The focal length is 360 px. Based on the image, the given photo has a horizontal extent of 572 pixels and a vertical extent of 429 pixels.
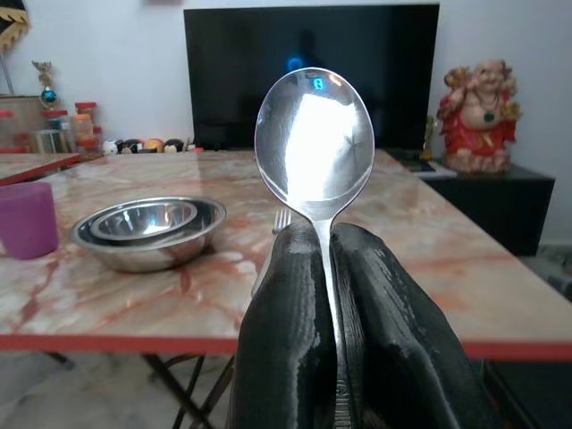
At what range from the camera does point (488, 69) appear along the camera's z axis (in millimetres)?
1360

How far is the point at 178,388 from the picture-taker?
65.3 cm

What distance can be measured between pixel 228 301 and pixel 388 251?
0.867ft

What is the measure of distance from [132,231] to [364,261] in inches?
16.06

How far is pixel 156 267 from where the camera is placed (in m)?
0.369

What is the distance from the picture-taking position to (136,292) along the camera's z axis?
1.125 feet

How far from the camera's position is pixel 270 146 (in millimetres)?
121

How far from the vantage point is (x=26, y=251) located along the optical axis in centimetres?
41.1

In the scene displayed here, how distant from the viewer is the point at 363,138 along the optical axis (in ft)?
0.393

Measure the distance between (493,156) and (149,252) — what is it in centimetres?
144.8

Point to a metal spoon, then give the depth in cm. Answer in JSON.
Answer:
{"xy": [313, 147], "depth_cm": 11.9}

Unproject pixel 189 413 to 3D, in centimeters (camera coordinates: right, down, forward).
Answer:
(-18.1, 38.0, 67.9)

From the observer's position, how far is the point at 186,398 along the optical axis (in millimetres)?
667

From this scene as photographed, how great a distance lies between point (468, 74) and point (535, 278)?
1312 mm

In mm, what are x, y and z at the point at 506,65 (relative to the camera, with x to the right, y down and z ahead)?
(864, -578, 1384)

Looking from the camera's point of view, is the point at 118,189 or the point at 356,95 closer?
the point at 356,95

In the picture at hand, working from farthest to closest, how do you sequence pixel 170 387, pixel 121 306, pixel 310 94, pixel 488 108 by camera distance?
1. pixel 488 108
2. pixel 170 387
3. pixel 121 306
4. pixel 310 94

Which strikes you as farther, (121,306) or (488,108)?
(488,108)
